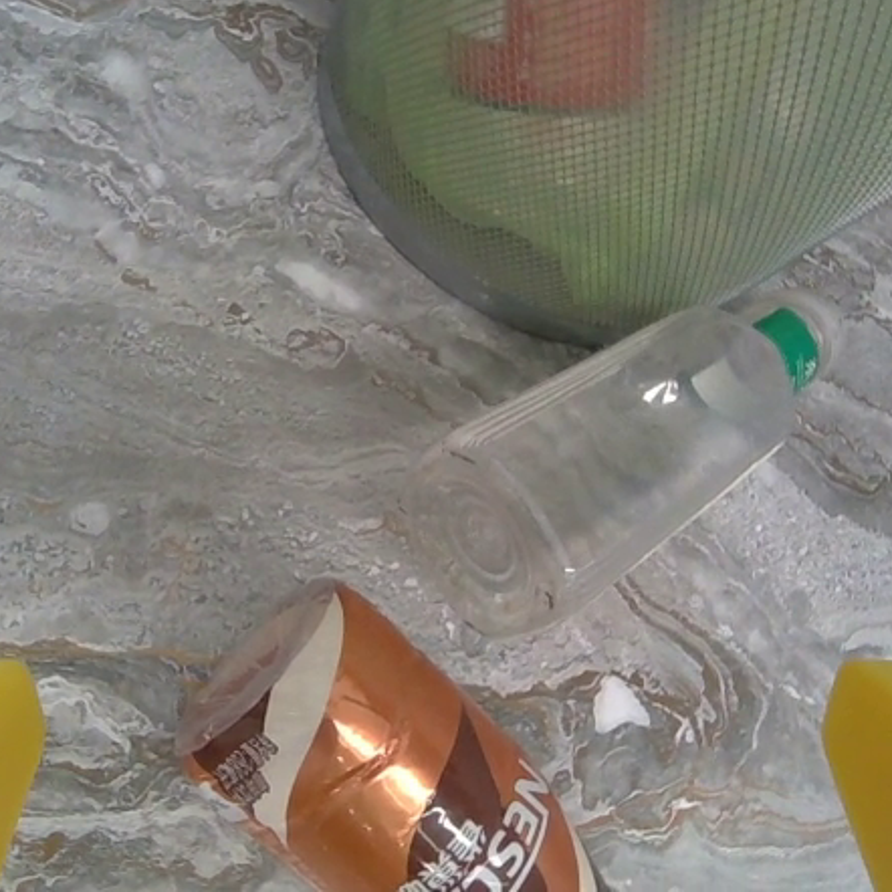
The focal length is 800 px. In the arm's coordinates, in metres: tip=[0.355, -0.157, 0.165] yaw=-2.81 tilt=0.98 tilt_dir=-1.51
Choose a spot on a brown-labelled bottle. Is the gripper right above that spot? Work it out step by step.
Brown-labelled bottle: pixel (380, 761)
Going straight down, the gripper lands at: (276, 757)
Error right in the picture ≈ 0.022 m
Error up in the picture ≈ 0.000 m
Picture right, in the arm's axes = (cos(yaw), sin(yaw)) = (cos(-2.81), sin(-2.81)) = (-0.946, -0.326)
Picture up, in the arm's axes = (-sin(yaw), cos(yaw)) = (0.326, -0.946)
Move = error right × picture right + error up × picture up = 0.022 × (-0.946, -0.326) + 0.000 × (0.326, -0.946) = (-0.021, -0.007) m
Goal = tip + move = (0.355, -0.157) + (-0.021, -0.007) = (0.334, -0.164) m
Distance to move = √((-0.021)² + (-0.007)²) = 0.022 m
Lined up (within 0.02 m)? 0.022 ≥ 0.02, so no
